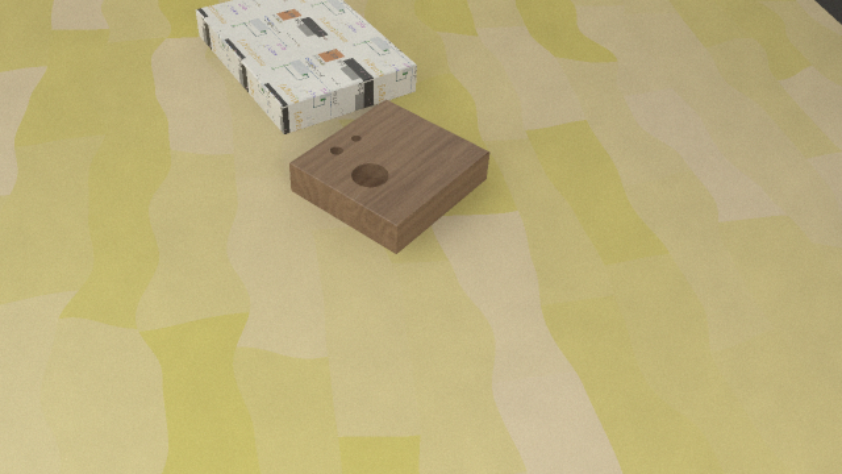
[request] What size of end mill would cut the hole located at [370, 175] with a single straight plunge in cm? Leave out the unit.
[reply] 2
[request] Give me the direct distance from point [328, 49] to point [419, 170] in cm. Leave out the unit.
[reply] 14
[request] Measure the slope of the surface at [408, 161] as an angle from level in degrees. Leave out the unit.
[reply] 0
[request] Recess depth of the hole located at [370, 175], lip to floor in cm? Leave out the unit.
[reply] 1
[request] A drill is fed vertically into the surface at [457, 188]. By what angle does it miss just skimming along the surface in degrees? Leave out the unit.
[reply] 1
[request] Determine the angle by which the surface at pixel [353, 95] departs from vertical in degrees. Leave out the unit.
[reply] 0
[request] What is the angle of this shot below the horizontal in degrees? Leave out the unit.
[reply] 44
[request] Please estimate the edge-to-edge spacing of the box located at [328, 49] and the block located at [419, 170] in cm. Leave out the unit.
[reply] 2
